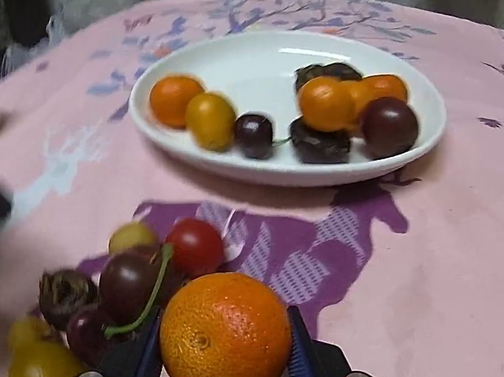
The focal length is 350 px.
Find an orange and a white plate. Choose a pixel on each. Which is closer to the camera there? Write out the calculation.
Orange: pixel (224, 326), depth ≈ 9.5 cm
White plate: pixel (252, 69), depth ≈ 33.1 cm
Comparison: 9.5 < 33.1
Closer: orange
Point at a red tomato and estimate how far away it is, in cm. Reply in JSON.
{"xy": [196, 242], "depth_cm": 16.7}
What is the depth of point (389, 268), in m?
0.166
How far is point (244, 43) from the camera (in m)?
0.341
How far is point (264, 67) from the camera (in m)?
0.331
